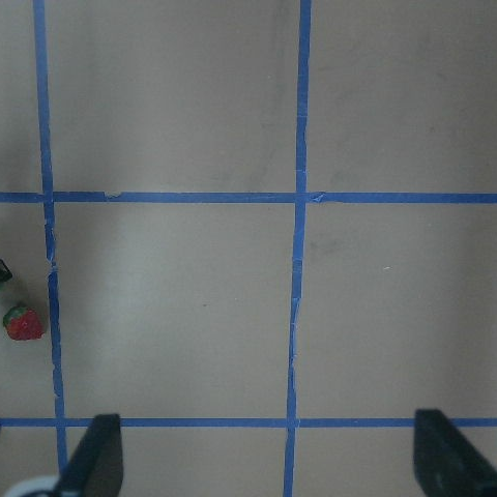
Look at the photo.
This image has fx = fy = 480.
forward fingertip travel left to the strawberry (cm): 29.3
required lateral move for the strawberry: left
